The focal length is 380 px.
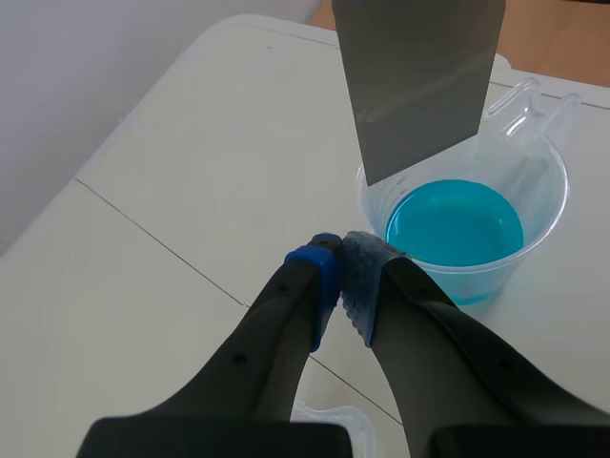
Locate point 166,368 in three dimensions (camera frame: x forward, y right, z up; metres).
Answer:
(0.278, -0.106, -0.099)

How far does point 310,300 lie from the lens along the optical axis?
0.091 meters

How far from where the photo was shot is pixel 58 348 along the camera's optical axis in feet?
1.047

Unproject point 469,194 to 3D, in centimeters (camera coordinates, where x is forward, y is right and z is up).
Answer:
(23.8, 10.3, 2.7)

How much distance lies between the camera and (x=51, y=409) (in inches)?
11.60

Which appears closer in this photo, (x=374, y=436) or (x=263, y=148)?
(x=374, y=436)

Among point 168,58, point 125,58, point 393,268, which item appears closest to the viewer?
point 393,268

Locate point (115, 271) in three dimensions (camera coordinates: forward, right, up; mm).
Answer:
(336, -174, -32)

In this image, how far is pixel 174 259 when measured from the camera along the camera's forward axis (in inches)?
12.63

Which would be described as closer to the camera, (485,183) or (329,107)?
(485,183)

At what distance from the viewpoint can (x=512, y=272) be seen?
21.9cm

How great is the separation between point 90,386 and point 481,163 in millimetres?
327

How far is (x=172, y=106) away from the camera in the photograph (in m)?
0.415

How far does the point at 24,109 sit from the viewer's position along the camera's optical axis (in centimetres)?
46.5

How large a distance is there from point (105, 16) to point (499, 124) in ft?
1.736

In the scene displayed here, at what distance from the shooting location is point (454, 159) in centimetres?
22.7

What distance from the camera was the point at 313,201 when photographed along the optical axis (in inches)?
11.91

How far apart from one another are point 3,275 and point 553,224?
0.494 meters

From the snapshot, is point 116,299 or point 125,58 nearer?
point 116,299

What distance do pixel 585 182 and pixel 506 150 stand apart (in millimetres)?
81

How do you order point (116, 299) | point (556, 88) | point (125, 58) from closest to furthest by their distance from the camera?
point (556, 88)
point (116, 299)
point (125, 58)

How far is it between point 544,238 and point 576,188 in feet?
0.150

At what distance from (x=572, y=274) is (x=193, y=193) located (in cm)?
29.8
